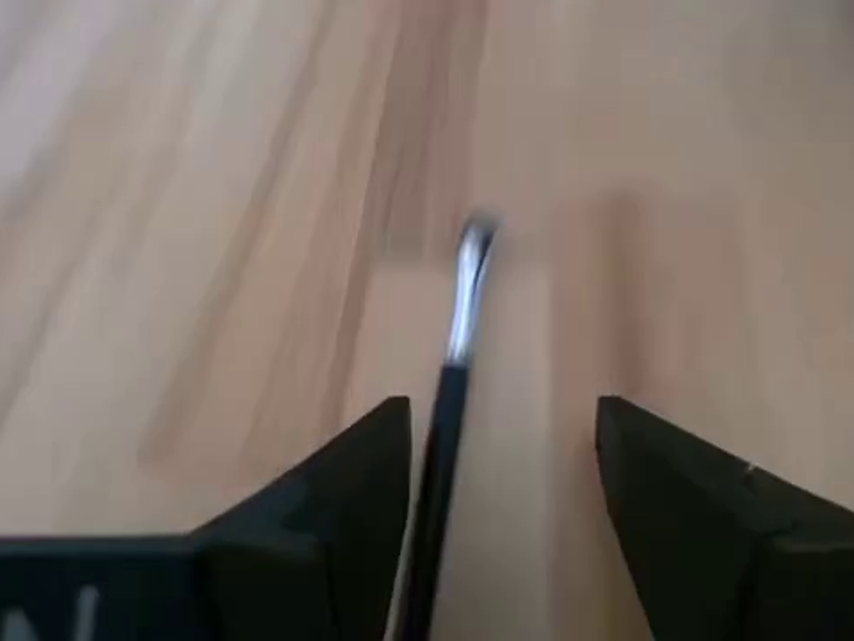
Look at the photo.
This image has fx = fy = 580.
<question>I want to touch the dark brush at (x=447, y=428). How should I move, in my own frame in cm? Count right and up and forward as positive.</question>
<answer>-1.2, -0.4, 0.6</answer>
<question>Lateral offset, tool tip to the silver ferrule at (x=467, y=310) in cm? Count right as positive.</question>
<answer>-0.7</answer>
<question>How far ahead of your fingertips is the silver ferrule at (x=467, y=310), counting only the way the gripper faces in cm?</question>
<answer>2.7</answer>
